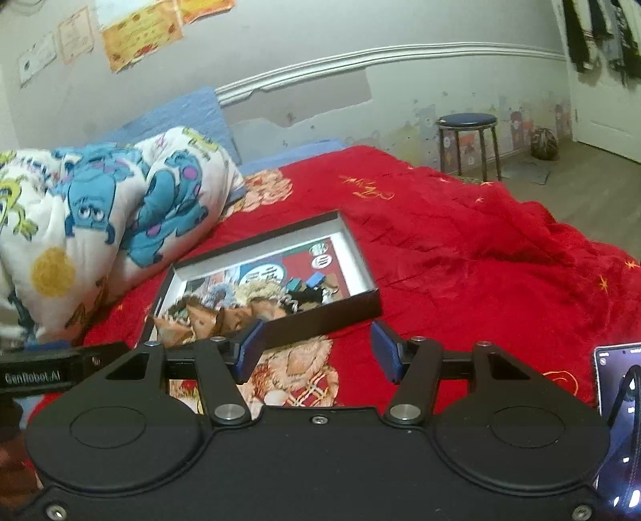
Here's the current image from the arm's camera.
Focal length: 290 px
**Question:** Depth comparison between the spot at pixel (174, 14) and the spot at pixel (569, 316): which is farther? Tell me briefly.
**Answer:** The spot at pixel (174, 14).

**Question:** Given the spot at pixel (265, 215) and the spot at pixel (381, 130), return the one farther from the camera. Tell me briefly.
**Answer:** Farther: the spot at pixel (381, 130)

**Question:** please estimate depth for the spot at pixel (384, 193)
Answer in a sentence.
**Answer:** The depth is 58.1 centimetres.

